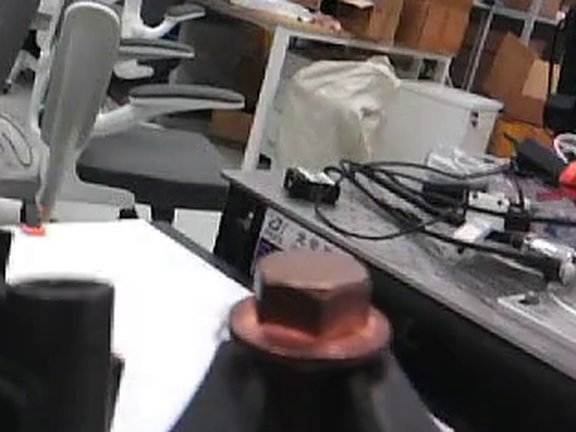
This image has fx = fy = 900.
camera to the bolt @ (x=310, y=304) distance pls The depth is 4.0 inches.
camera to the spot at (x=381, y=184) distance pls The depth is 36.7 inches.
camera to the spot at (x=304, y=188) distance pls The depth is 34.2 inches.
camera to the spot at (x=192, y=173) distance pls The depth is 82.6 inches.
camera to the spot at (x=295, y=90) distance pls The depth is 127.6 inches.
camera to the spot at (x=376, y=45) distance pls The depth is 134.6 inches.
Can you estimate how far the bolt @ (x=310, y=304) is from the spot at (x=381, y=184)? That's roughly 33.0 inches.
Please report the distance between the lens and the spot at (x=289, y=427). The depth is 4.1 inches.
